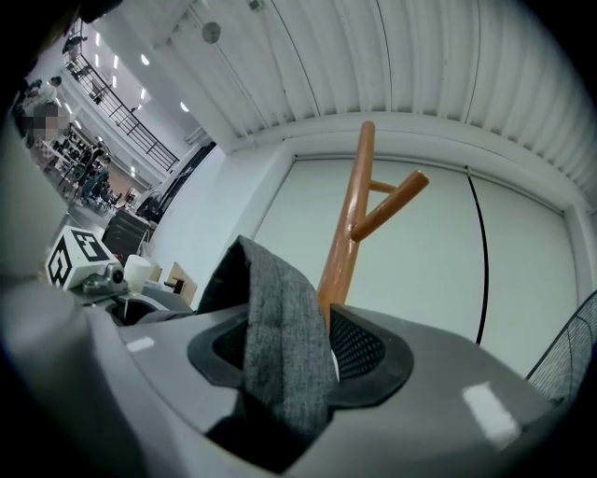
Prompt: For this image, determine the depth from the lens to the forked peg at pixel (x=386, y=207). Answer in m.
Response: 0.117 m.

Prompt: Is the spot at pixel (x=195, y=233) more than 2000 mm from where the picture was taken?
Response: No.

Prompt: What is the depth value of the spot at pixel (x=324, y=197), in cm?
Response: 111.9 cm.

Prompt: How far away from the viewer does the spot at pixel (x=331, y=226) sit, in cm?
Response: 97.6 cm.

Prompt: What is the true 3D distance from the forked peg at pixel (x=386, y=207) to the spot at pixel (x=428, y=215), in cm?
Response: 100.2 cm.

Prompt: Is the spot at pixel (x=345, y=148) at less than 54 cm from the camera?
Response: No.

